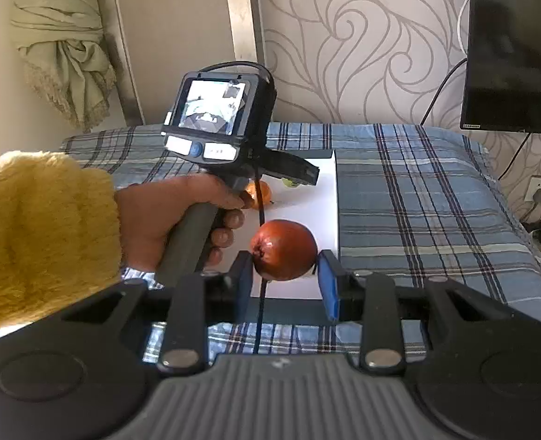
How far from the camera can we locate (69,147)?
735mm

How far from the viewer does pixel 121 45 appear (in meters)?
0.716

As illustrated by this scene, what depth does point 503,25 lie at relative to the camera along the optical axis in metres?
0.495

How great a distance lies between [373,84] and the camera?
2.393ft

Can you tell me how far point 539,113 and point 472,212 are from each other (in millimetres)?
428

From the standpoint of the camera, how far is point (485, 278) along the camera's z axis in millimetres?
335

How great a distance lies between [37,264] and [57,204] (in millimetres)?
40

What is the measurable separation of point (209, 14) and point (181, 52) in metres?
0.118

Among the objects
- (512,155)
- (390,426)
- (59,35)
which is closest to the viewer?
(390,426)

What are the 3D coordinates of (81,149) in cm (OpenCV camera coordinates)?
(-45.2, -15.4, 72.4)

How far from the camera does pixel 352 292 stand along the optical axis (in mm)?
97

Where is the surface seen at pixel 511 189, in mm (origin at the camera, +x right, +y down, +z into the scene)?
(684, -65, 812)

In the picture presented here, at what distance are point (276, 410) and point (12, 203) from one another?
0.199m

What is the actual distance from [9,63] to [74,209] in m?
0.712

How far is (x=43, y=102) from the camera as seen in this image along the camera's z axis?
2.306 feet

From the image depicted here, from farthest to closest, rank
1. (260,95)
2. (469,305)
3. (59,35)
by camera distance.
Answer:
(59,35) > (260,95) > (469,305)

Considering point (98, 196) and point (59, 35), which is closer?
point (98, 196)

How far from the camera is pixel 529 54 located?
0.515 m

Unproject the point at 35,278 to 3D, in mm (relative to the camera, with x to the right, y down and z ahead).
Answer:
(-146, 42, 178)

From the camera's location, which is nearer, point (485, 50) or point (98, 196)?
point (98, 196)

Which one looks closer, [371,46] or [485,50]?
[485,50]

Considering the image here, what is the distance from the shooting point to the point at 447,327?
6.5 cm

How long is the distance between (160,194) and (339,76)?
616 millimetres
